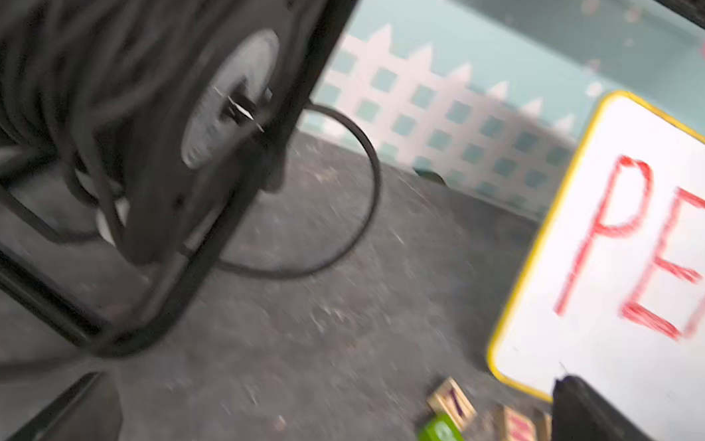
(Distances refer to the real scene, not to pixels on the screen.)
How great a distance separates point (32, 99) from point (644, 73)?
684 millimetres

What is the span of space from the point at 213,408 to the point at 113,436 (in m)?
0.252

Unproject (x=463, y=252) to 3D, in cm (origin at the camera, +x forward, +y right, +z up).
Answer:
(58.2, 13.9, -3.4)

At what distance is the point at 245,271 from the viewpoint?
40.8 cm

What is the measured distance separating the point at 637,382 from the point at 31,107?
562mm

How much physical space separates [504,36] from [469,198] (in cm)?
22.2

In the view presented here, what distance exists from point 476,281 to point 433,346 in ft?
0.411

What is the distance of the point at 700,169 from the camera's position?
17.66 inches

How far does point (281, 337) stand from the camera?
1.288 ft

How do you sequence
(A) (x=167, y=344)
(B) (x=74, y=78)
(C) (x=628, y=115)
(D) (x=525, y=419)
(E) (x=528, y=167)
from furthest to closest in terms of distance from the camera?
(E) (x=528, y=167) > (D) (x=525, y=419) > (C) (x=628, y=115) > (A) (x=167, y=344) > (B) (x=74, y=78)

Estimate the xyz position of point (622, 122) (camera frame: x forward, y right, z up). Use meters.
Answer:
(0.418, 0.249, 0.087)

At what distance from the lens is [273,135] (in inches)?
11.46

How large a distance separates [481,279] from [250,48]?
1.361 feet

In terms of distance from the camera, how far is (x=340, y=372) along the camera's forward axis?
402mm

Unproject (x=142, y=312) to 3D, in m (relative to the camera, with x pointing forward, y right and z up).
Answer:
(0.330, -0.154, -0.061)

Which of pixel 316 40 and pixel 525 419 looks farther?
pixel 525 419

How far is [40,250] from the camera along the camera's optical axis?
0.332 m

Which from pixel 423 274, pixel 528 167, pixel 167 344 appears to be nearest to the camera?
pixel 167 344

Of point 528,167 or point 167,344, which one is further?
point 528,167

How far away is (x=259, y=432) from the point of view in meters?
0.342

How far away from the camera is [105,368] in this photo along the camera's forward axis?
0.314 metres

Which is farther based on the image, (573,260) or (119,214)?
(573,260)

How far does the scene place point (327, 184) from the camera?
53.5 centimetres
